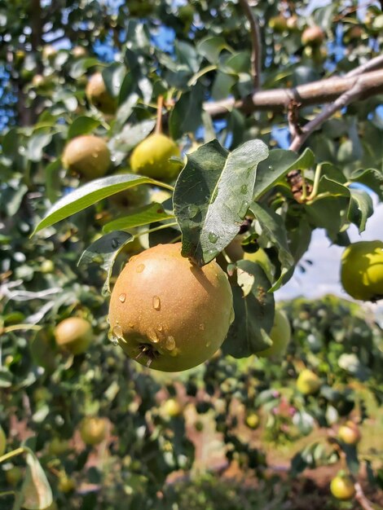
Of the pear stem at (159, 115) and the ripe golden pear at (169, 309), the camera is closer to the ripe golden pear.
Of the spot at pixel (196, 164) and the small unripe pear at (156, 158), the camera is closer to the spot at pixel (196, 164).
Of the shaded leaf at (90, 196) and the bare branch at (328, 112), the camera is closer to the shaded leaf.
